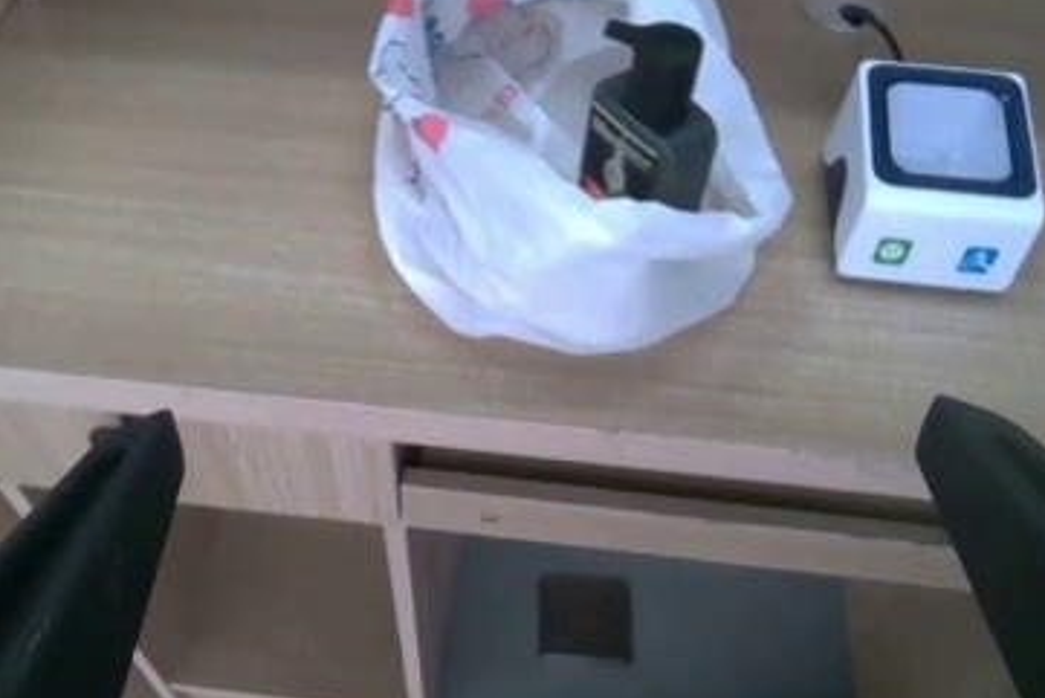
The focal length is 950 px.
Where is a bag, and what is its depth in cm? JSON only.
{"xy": [563, 186], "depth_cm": 42.5}
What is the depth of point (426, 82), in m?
0.57
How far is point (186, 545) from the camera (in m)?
1.10
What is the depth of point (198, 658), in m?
1.03
